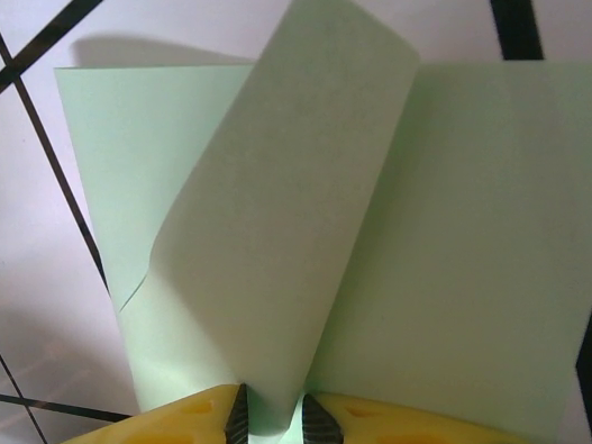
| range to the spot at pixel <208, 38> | 2.6 inches |
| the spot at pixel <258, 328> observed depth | 3.1 inches |
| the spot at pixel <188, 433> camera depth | 2.7 inches |
